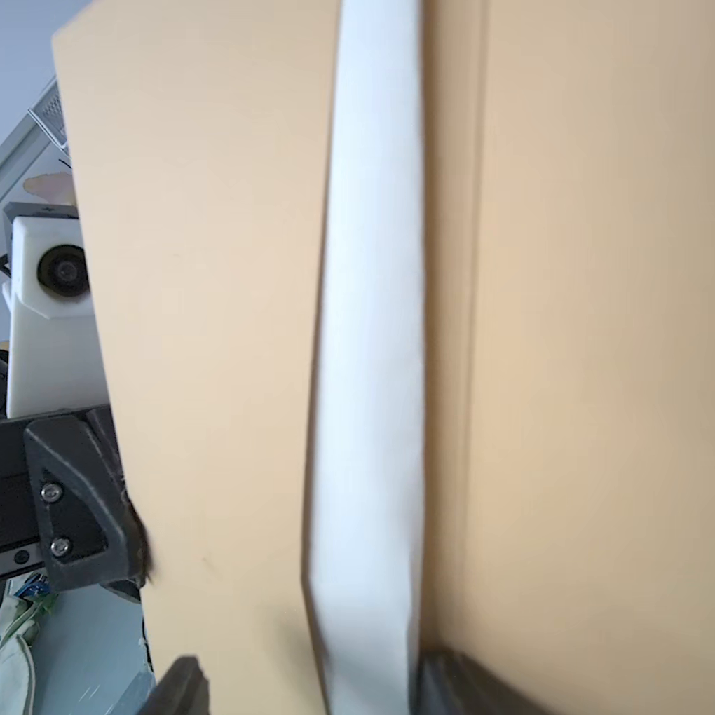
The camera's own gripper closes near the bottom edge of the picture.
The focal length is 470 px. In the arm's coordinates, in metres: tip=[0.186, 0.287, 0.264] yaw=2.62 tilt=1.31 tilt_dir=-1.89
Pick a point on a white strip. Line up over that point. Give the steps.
White strip: at (369, 369)
Where the gripper would land: (321, 696)
Error right in the picture ≈ 0.041 m
Error up in the picture ≈ 0.025 m
Picture right, in the arm's axes = (cos(yaw), sin(yaw)) = (cos(2.62), sin(2.62)) = (-0.867, 0.498)
Picture up, in the arm's axes = (-sin(yaw), cos(yaw)) = (-0.498, -0.867)
Move = error right * picture right + error up * picture up = 0.041 * (-0.867, 0.498) + 0.025 * (-0.498, -0.867) = (-0.048, -0.001) m
New position = tip + move = (0.186, 0.287) + (-0.048, -0.001) = (0.138, 0.286) m
Length of the move = sqrt((-0.048)^2 + (-0.001)^2) = 0.048 m
Already lined up (within 0.02 m)? 0.048 >= 0.02, so no
